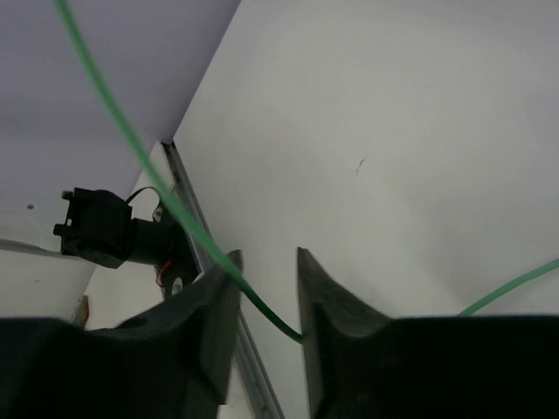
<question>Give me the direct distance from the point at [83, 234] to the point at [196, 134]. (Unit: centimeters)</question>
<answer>about 24.0 cm</answer>
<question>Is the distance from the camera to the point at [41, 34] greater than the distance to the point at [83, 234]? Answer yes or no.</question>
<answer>yes</answer>
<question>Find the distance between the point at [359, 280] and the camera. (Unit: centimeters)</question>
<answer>about 24.4 cm</answer>
